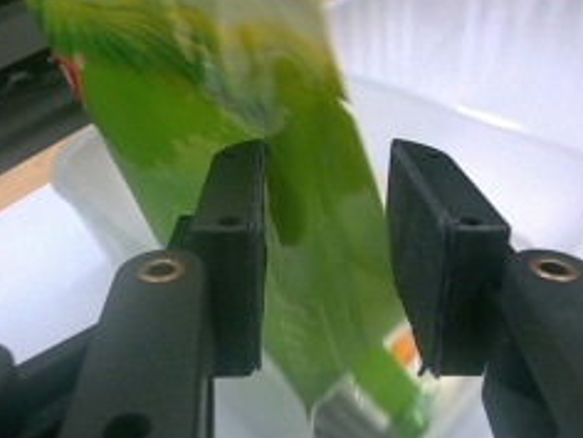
the surface at (515, 137) camera range:
30.1cm
the surface at (33, 216) camera range:
30.9cm
the surface at (487, 134) camera range:
30.7cm
the surface at (75, 228) camera range:
29.6cm
the surface at (443, 270) camera range:
8.2cm
